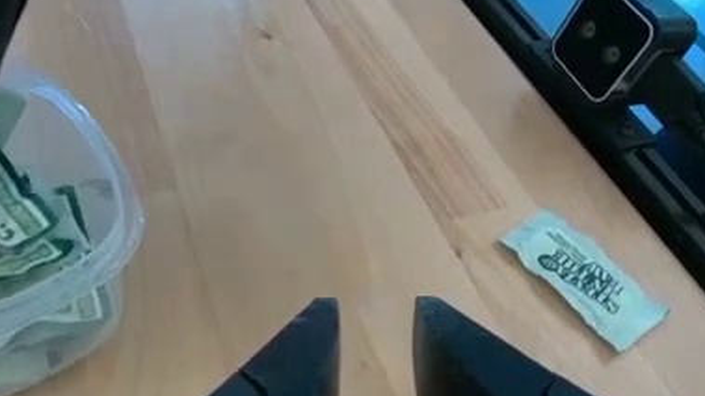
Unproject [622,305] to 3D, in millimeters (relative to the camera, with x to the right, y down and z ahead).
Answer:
(99, 40, 230)

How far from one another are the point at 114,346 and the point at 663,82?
0.24 m

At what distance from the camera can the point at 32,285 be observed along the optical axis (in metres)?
0.14

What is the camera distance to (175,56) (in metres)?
0.28

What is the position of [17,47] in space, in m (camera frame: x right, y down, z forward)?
(-0.151, -0.068, 0.261)

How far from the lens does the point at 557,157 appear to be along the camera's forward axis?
283mm

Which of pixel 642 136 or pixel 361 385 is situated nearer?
pixel 361 385

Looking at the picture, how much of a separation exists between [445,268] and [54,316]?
0.14 metres

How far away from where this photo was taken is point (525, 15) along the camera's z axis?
13.75 inches

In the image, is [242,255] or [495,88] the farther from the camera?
[495,88]

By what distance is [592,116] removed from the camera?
0.29 m

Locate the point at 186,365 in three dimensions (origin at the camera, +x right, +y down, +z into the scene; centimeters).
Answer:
(-5.2, 5.3, 18.3)

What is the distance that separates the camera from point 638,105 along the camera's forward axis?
11.21 inches

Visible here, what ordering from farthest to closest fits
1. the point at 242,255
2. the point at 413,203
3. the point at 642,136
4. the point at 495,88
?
the point at 495,88
the point at 642,136
the point at 413,203
the point at 242,255

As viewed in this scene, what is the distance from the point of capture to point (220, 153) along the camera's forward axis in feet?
0.80

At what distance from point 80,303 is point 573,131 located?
0.24 metres

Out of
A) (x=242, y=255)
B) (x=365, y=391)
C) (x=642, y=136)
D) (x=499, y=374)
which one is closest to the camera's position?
(x=499, y=374)

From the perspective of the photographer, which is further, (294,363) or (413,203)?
(413,203)

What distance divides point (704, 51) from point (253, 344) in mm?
2411

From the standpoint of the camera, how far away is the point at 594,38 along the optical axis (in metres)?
0.29

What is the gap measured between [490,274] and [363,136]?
0.266 feet

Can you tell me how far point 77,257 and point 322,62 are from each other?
174mm

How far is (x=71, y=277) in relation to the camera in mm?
142
